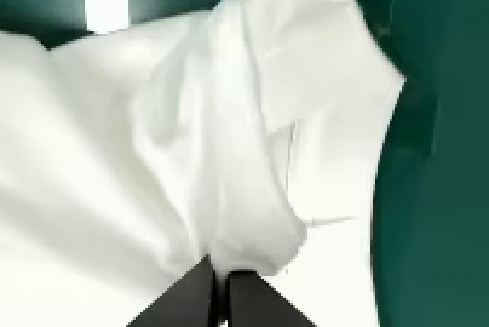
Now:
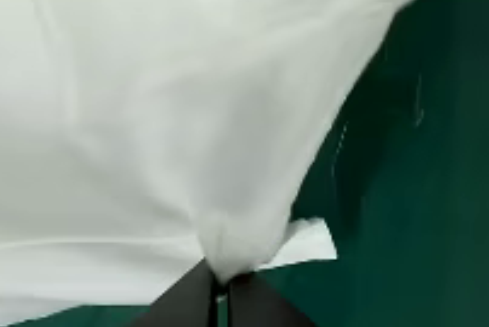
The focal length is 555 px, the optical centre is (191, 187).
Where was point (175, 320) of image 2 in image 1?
on the gripper
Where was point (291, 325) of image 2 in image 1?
on the gripper
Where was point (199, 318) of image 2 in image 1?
on the gripper
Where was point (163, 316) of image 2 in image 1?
on the gripper
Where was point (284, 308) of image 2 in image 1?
on the gripper
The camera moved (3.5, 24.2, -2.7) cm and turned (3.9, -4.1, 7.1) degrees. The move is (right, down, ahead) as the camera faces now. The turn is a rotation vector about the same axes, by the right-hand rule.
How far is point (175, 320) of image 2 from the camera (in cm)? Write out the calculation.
Same point in image 1: it moves with the camera, so can't triangulate
Depth ≈ 12.0 cm
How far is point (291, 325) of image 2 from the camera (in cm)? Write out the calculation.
Same point in image 1: it moves with the camera, so can't triangulate
Depth ≈ 11.6 cm
